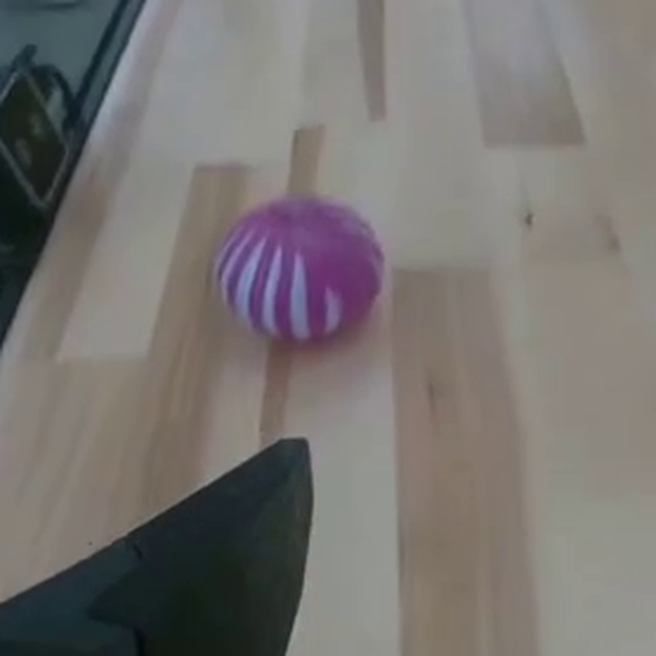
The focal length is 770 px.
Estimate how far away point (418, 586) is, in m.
0.214
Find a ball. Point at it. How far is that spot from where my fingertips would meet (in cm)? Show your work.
Where the fingertips would meet: at (509, 465), depth ≈ 10.9 cm
Ball: at (298, 267), depth ≈ 24.6 cm
Forward = object depth - fingertip depth = 24.6 - 10.9 = 13.7 cm
Right of the fingertips ≈ -5.4 cm
Down from the fingertips ≈ -4.0 cm
Straight-line distance = √(forward² + right² + down²) = √(13.7² + (-5.4)² + (-4.0)²) = 15.3 cm
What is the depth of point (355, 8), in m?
0.440
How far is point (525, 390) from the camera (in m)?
0.258
